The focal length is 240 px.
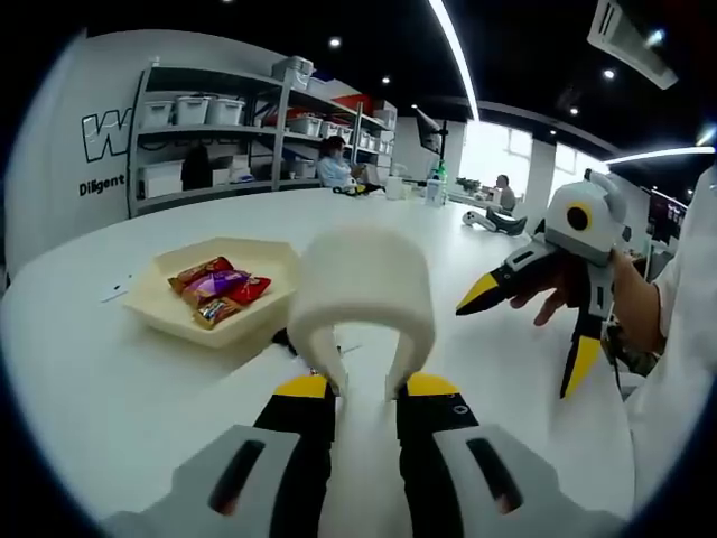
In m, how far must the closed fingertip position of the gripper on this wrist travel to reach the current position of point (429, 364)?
0.08

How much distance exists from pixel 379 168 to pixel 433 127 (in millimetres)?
2765

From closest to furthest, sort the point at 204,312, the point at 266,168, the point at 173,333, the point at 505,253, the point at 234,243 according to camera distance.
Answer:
the point at 173,333 < the point at 204,312 < the point at 234,243 < the point at 505,253 < the point at 266,168

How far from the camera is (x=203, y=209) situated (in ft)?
2.12

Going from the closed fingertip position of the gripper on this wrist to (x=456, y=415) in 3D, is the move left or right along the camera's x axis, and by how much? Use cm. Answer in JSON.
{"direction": "right", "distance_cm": 3.5}

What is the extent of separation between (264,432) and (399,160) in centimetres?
568.5

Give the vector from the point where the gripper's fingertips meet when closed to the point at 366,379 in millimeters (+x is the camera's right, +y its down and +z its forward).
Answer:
(5, 30, 35)

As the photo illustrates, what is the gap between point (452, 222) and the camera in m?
0.81

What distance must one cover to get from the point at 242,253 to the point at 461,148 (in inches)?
228.03

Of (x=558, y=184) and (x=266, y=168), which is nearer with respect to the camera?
(x=266, y=168)

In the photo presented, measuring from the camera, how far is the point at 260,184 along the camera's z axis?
2101 mm

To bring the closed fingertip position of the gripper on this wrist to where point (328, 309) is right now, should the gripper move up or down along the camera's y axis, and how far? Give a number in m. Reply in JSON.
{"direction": "up", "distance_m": 0.041}

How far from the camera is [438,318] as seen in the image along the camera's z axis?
24.1 cm

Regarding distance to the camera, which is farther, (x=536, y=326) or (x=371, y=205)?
(x=371, y=205)

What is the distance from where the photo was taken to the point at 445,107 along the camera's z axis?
4.37 metres

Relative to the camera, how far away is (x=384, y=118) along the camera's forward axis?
4.01 meters

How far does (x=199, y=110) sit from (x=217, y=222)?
5.643ft

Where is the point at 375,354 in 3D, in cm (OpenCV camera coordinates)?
(1.0, 7.0, 18.5)

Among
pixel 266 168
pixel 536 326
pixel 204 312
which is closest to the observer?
pixel 204 312

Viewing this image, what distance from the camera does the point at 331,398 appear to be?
8.9cm

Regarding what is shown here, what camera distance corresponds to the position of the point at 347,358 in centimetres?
17.8

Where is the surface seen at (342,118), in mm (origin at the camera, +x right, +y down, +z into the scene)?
(-351, -2439, 3264)

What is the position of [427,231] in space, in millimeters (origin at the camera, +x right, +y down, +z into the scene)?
(169, -100, 609)

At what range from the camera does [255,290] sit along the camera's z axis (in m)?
0.22

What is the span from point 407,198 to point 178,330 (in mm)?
1267

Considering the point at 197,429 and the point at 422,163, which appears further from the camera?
the point at 422,163

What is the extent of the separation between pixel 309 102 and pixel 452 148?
147.51 inches
